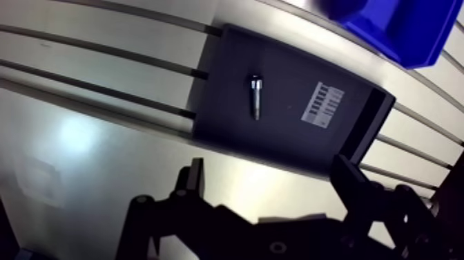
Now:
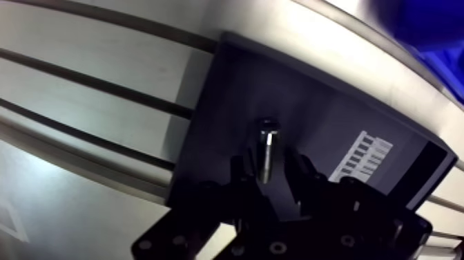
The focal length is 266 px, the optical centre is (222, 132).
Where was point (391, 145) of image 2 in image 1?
[343, 92]
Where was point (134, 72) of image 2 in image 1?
[170, 49]
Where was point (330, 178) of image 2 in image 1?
[302, 118]
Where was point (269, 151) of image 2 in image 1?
[258, 94]
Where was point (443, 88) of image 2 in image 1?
[379, 53]
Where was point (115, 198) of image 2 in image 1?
[151, 143]
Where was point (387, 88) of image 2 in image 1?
[333, 53]
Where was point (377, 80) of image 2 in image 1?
[325, 48]
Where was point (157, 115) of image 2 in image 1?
[183, 78]
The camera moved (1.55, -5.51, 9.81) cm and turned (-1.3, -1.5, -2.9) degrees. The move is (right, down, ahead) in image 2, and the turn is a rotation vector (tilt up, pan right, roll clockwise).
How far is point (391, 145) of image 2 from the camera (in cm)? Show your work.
Match in image 1: (343, 92)
Lens distortion: too large to triangulate
Depth by eye ≈ 17.8 cm
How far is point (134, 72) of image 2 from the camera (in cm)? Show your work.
Match in image 1: (170, 49)
Lens distortion: too large to triangulate
Depth by eye ≈ 16.7 cm
